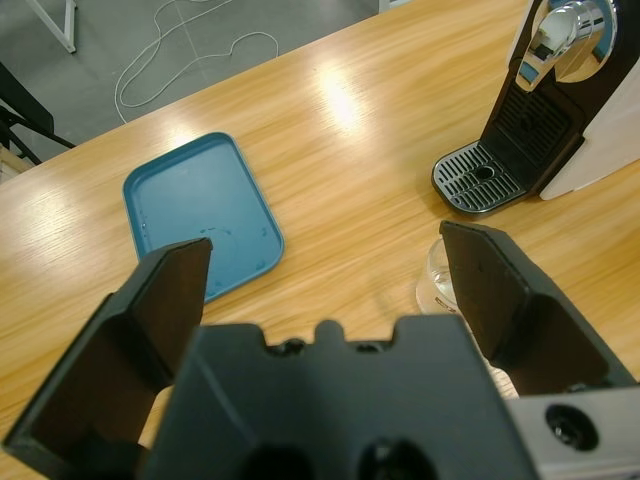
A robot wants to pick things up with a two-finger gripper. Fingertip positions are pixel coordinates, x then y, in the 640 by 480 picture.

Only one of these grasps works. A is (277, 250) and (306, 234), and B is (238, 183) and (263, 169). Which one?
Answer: B

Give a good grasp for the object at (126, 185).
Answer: [[130, 250], [150, 240]]

